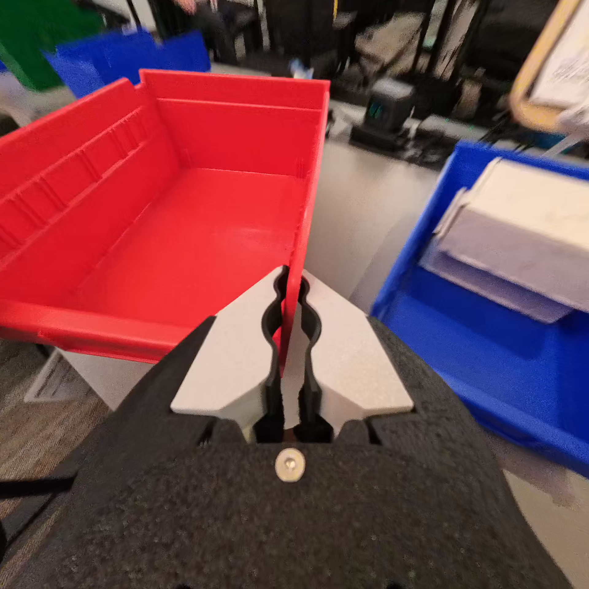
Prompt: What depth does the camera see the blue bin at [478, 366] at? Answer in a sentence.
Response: That's 257 millimeters.

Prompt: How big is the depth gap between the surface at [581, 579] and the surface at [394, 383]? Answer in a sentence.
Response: The surface at [581, 579] is 103 millimeters farther back.

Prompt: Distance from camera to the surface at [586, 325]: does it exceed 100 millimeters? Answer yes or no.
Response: yes

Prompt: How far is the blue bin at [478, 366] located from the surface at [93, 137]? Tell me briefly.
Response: roughly 437 millimeters

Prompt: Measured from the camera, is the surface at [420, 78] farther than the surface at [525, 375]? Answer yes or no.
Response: yes

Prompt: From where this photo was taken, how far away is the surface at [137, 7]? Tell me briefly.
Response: Roughly 3191 millimeters from the viewpoint.

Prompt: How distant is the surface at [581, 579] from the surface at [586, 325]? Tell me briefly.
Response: About 210 millimeters, straight-line.

